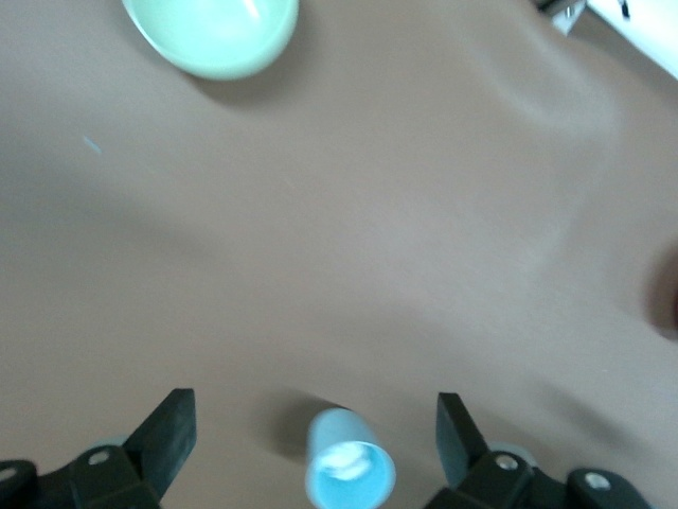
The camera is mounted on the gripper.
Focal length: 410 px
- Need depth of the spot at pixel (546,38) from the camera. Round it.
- Roughly 0.43 metres from the viewpoint.
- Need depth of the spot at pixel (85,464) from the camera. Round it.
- Roughly 0.10 metres from the viewpoint.
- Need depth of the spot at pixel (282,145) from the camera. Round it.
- Roughly 0.40 metres from the viewpoint.
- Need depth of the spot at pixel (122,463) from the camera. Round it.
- Roughly 0.11 metres from the viewpoint.
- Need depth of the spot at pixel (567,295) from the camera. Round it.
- Roughly 0.48 metres from the viewpoint.
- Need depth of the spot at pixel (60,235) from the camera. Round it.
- Roughly 0.38 metres from the viewpoint.
